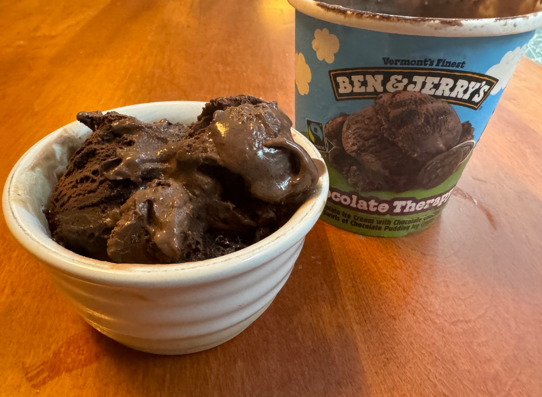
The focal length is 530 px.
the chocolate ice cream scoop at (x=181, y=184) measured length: 9.0cm
